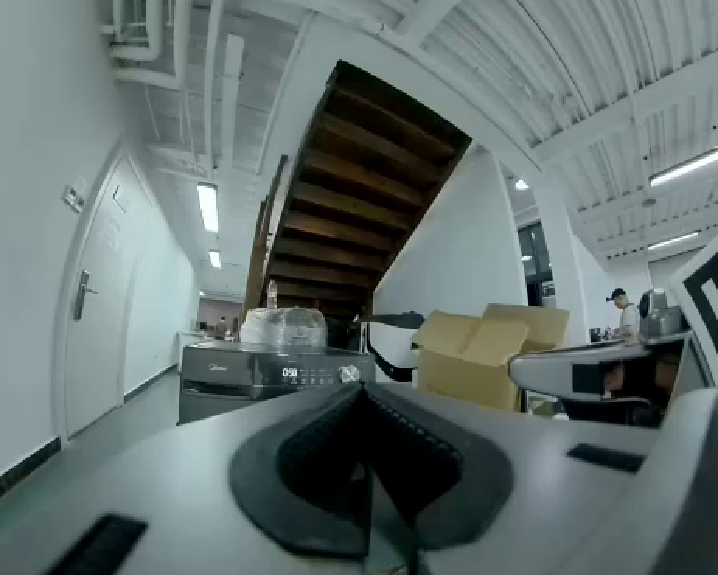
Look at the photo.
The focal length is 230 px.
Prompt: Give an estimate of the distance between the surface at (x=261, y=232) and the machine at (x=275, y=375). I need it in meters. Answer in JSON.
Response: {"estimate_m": 2.047}

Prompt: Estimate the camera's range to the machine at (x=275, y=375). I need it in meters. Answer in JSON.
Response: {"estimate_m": 0.624}

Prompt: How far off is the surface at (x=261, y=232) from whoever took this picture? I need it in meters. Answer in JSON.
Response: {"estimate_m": 2.322}

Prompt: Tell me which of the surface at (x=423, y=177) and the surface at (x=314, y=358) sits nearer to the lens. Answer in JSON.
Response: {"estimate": "surface at (x=314, y=358)"}

